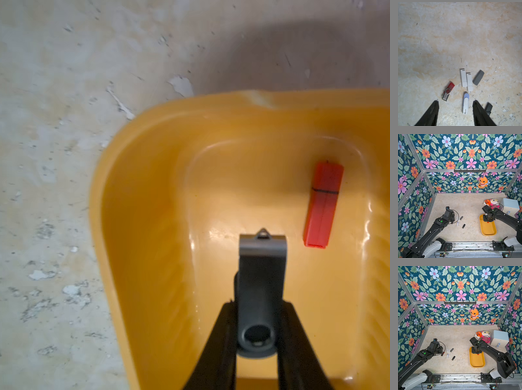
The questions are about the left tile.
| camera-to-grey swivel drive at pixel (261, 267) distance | 0.069 m |
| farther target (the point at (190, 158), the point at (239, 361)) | The point at (190, 158) |
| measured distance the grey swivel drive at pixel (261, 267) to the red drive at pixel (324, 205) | 0.086 m |
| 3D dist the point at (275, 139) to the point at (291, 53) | 0.048 m |
